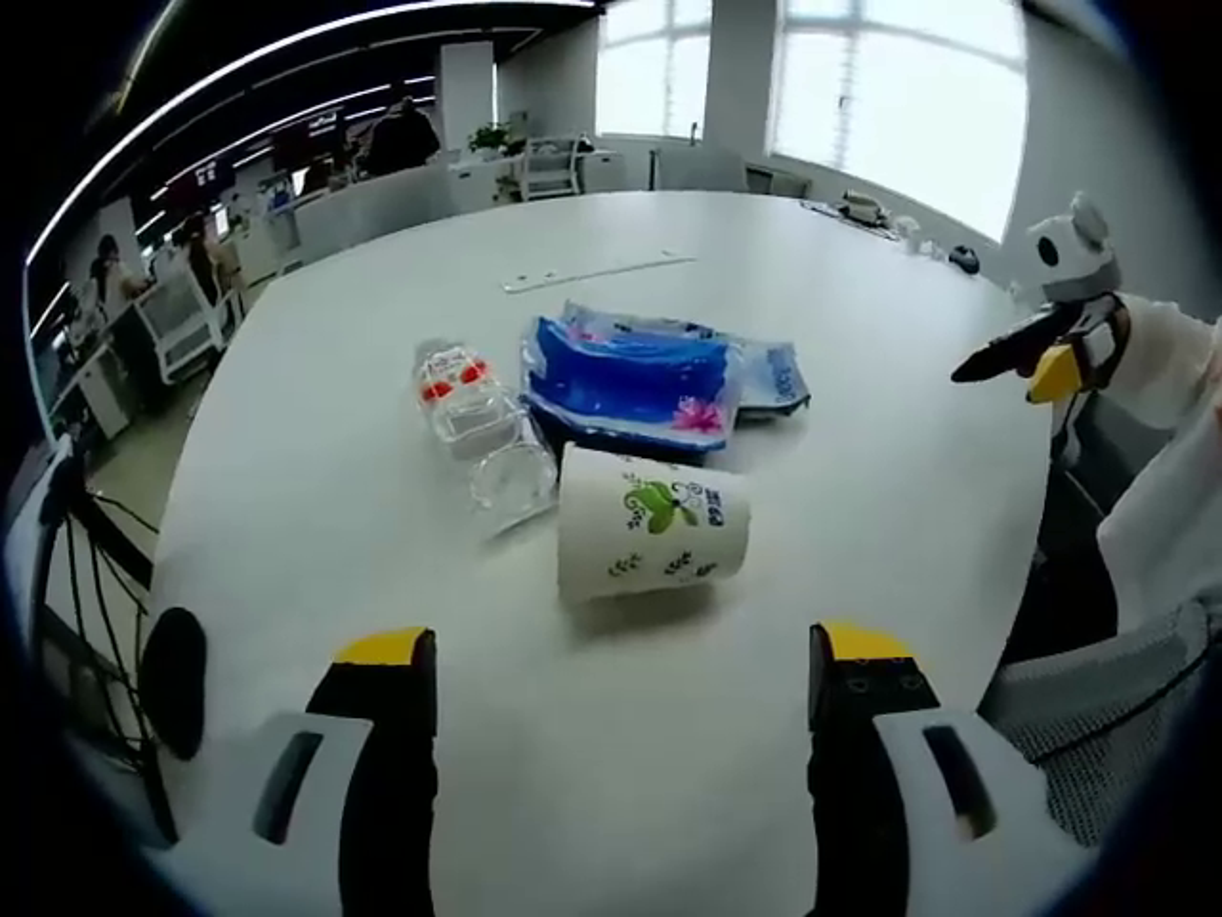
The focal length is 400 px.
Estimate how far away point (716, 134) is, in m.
2.394
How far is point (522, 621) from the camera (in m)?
0.181
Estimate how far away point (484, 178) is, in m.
2.441
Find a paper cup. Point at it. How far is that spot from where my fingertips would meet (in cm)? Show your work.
Where the fingertips would meet: pixel (615, 609), depth ≈ 12.4 cm
Paper cup: pixel (646, 526), depth ≈ 15.9 cm
Ahead = object depth - fingertip depth = 15.9 - 12.4 = 3.5 cm
Right of the fingertips ≈ 1.2 cm
Down from the fingertips ≈ -2.2 cm
Distance = √(ahead² + right² + down²) = √(3.5² + 1.2² + (-2.2)²) = 4.3 cm
